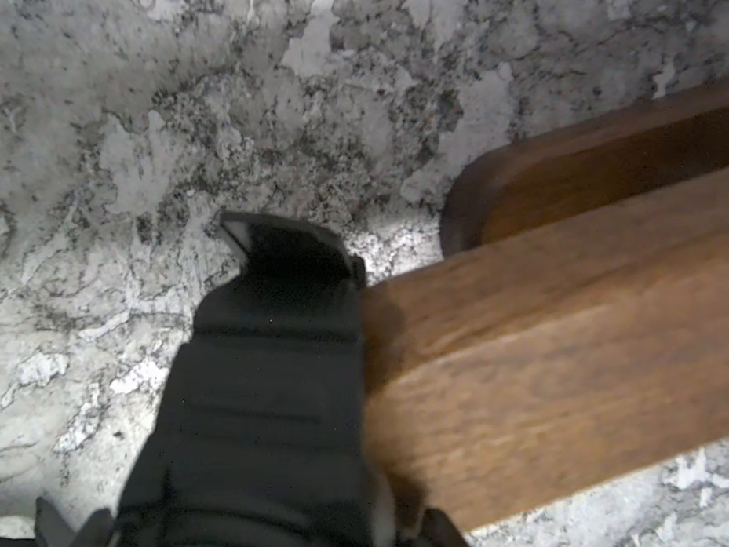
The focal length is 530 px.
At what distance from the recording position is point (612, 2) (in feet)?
0.573

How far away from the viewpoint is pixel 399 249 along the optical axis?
175 mm

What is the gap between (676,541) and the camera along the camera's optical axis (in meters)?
0.247

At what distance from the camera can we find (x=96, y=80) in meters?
0.131

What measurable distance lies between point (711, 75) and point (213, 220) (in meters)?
0.165

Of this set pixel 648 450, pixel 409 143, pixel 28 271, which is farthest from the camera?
pixel 409 143

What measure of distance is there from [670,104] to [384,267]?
97 mm

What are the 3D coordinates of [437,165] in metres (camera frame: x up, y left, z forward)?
(0.032, -0.021, 0.171)

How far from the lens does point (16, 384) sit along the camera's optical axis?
0.146m

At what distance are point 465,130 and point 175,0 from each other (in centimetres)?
9.4

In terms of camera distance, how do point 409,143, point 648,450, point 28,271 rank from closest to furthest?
point 648,450
point 28,271
point 409,143

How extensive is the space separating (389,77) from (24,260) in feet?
0.392

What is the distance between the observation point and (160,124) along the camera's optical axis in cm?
14.0

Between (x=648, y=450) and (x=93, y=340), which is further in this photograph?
(x=93, y=340)

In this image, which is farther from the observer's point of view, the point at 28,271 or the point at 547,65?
the point at 547,65

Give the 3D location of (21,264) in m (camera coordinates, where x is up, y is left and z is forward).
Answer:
(0.002, 0.100, 0.138)

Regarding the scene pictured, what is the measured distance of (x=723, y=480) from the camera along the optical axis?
0.245 meters

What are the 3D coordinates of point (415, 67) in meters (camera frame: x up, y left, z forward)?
(0.058, -0.014, 0.160)

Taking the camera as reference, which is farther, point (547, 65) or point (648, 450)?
point (547, 65)

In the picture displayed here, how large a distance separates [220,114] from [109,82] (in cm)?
3.2

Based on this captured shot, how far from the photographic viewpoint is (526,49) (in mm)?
170

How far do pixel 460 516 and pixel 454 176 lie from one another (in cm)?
10.0

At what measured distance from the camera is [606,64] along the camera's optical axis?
0.590 ft
